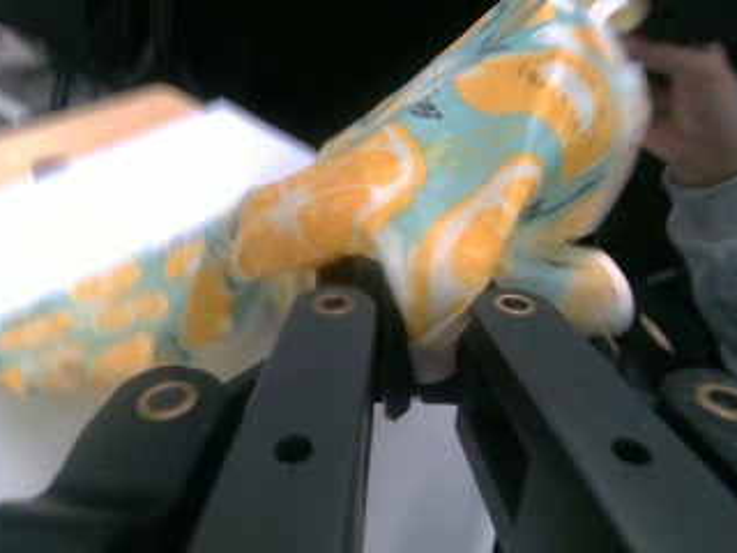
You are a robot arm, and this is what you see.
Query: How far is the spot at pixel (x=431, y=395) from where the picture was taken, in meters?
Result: 0.095 meters, roughly.
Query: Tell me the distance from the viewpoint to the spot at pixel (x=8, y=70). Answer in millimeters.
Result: Around 1640 millimeters.
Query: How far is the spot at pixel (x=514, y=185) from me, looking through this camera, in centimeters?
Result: 9.5 centimeters or so.
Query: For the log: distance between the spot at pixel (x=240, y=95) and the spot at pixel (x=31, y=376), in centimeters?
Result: The distance is about 140.6 centimeters.
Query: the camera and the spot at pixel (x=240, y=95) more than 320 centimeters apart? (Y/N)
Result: N
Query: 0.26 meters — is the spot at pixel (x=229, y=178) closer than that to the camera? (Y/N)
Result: N
